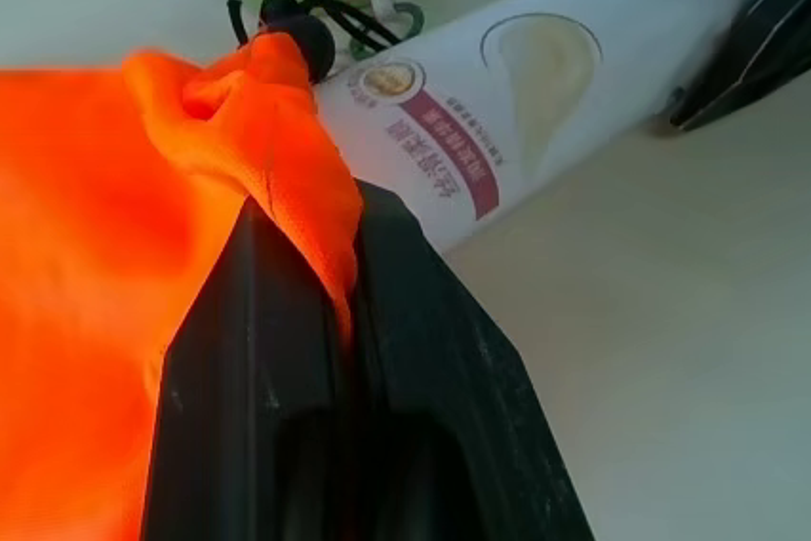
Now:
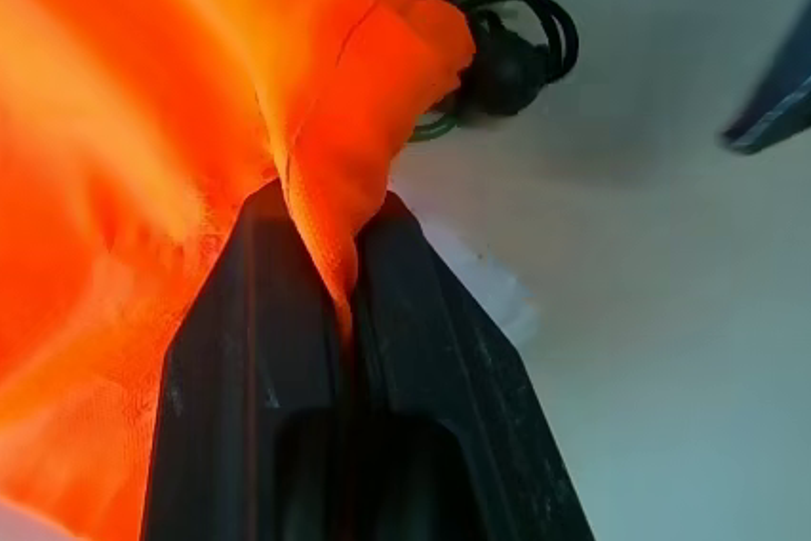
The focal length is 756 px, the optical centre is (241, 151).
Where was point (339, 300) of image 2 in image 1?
on the gripper
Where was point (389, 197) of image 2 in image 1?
on the gripper
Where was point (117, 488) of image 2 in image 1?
out of view
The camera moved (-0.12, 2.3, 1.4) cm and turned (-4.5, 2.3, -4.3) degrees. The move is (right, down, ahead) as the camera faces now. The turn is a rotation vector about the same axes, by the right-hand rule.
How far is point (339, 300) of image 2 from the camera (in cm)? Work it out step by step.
Same point in image 1: it moves with the camera, so can't triangulate
Depth by eye ≈ 7.0 cm
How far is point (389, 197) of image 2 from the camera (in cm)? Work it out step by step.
Same point in image 1: it moves with the camera, so can't triangulate
Depth by eye ≈ 8.1 cm
